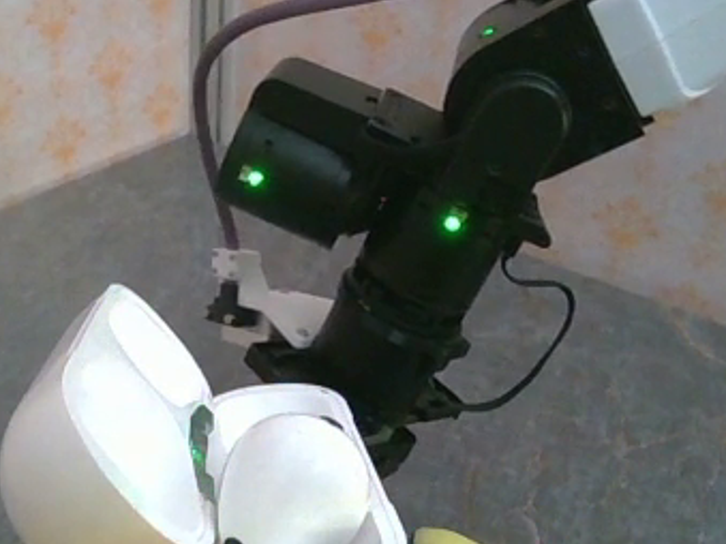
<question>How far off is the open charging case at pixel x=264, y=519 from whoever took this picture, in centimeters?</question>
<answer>7.9 centimeters</answer>
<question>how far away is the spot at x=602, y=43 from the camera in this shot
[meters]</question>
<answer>0.302 meters</answer>
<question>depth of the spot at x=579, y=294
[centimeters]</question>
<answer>74.7 centimeters</answer>
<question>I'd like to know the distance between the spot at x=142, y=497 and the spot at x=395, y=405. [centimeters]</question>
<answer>32.2 centimeters</answer>
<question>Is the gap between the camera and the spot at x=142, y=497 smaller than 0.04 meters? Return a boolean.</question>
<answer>false</answer>
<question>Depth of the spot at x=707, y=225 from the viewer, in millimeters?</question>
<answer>759 millimeters</answer>
